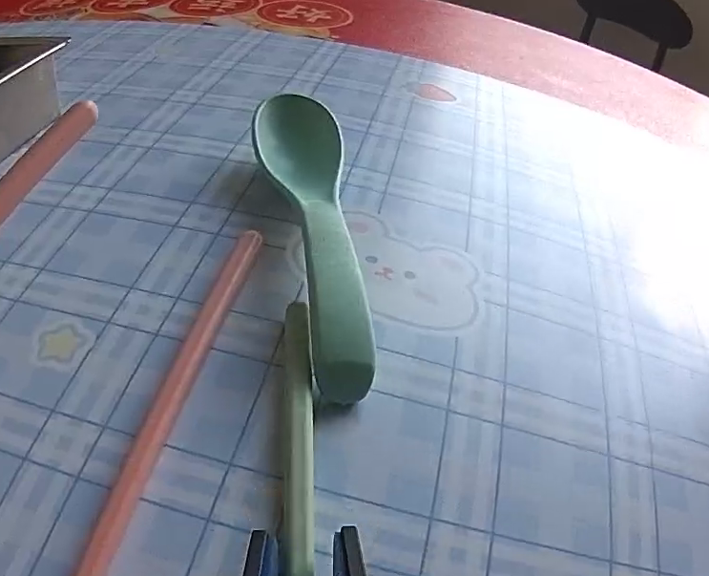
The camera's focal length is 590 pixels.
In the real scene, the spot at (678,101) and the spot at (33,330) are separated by 52 cm, point to point.
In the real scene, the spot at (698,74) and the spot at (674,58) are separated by 7 cm, point to point.
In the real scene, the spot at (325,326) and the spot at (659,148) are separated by 30 cm, point to point.
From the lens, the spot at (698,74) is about 109 cm away.
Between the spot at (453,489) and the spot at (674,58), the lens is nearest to the spot at (453,489).
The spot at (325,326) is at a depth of 15 cm.
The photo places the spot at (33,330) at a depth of 16 cm.
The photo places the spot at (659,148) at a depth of 34 cm.
